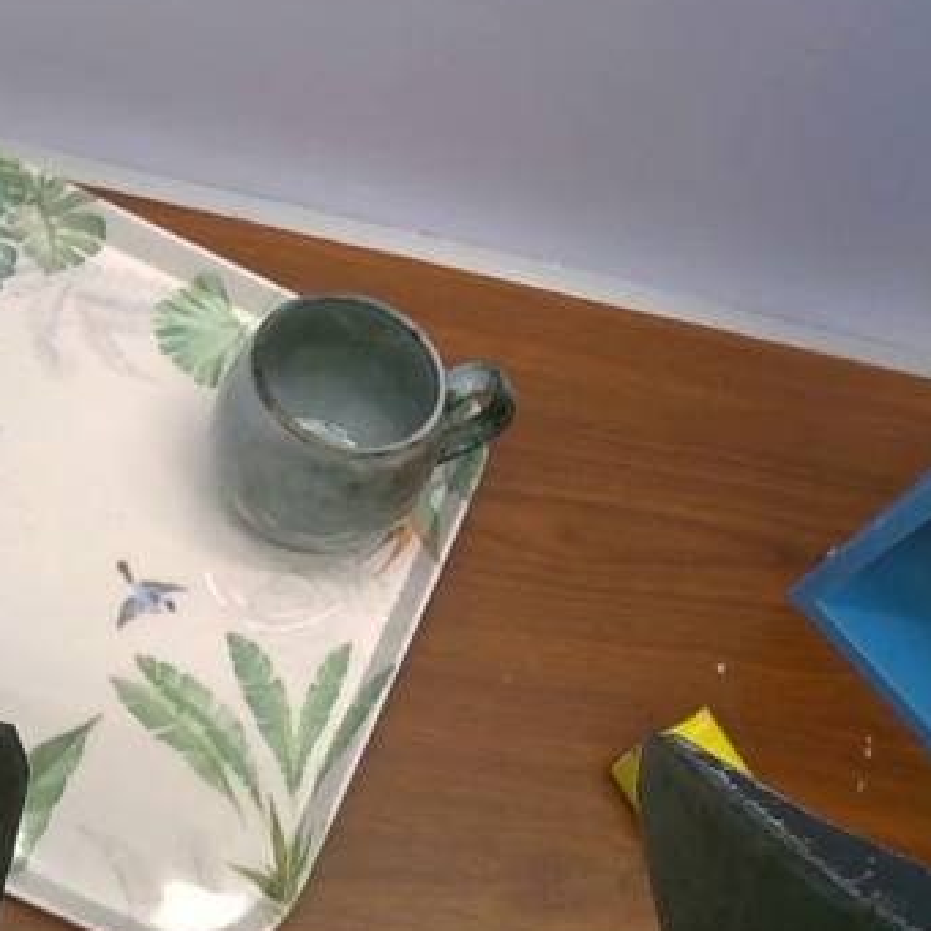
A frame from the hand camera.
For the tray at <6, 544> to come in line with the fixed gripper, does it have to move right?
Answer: Yes
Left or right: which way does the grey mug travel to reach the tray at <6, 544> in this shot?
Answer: left
